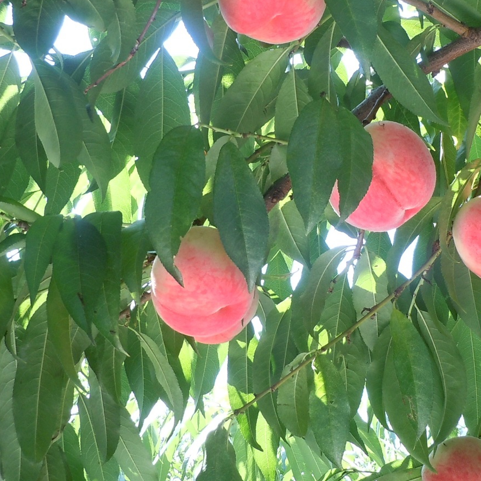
- the ripe peach at <203, 289> grip opening (m): 0.077
- camera range to the ripe peach at <203, 289> (m): 0.775
